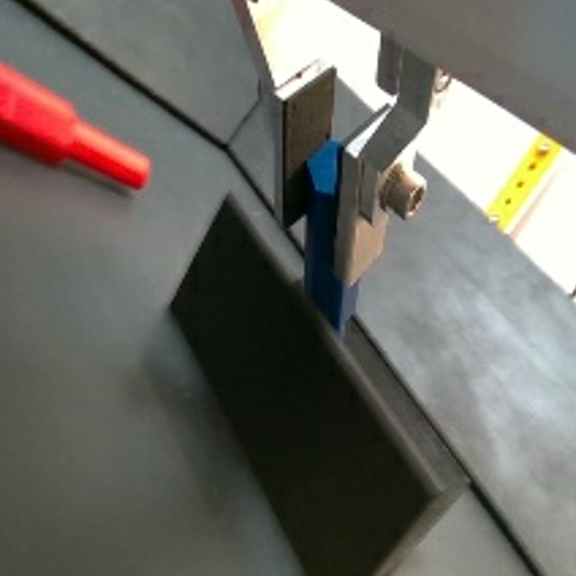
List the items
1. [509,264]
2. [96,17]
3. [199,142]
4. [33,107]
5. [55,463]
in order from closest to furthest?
[55,463]
[33,107]
[96,17]
[509,264]
[199,142]

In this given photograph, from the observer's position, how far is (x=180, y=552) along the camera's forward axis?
0.365 feet

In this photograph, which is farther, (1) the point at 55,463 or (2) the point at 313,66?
(2) the point at 313,66

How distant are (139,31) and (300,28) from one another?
0.350m

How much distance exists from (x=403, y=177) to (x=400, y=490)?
0.068 m

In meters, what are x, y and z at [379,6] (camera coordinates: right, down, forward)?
(0.016, -0.037, 0.076)

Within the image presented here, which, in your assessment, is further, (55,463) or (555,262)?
(555,262)

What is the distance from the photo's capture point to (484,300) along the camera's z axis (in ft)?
1.338

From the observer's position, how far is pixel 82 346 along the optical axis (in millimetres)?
139

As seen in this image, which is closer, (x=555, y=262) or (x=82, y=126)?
(x=82, y=126)

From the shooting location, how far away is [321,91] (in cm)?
13.9

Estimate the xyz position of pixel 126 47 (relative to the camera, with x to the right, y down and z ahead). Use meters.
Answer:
(-0.151, -0.169, 0.408)

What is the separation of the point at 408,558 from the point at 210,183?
0.282 metres

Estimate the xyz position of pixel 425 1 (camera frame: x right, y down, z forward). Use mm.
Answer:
(22, -35, 70)

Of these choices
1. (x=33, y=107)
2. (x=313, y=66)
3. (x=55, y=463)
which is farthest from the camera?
(x=33, y=107)

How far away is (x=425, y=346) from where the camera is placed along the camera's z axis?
1.247 ft

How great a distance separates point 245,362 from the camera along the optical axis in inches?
6.44

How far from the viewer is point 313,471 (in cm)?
14.1

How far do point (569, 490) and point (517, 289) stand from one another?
0.154 meters

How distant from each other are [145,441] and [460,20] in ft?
0.379

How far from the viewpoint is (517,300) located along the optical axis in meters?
0.408

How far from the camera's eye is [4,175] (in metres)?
0.173

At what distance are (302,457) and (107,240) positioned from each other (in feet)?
0.384
